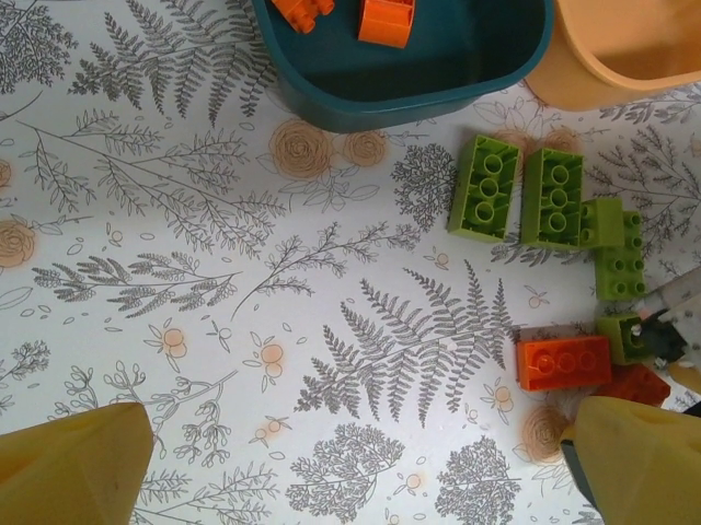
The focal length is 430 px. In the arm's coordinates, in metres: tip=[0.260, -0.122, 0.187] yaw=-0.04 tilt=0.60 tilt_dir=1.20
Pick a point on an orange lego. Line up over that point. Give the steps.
Orange lego: pixel (564, 362)
Where the gripper would land: (300, 350)
Offset right in the picture ≈ 0.176 m
Offset up in the picture ≈ -0.014 m
Picture right, in the arm's axes = (cos(yaw), sin(yaw)) = (cos(-0.04), sin(-0.04)) = (0.999, -0.040)
Picture up, in the arm's axes = (-sin(yaw), cos(yaw)) = (0.040, 0.999)
Move = offset right × picture right + offset up × picture up = 0.176 × (0.999, -0.040) + (-0.014) × (0.040, 0.999) = (0.175, -0.021) m
New position = tip + move = (0.260, -0.122) + (0.175, -0.021) = (0.435, -0.143) m
Length of the move = √(0.175² + (-0.021)²) = 0.176 m
Already lined up (within 0.02 m)? 0.176 ≥ 0.02, so no
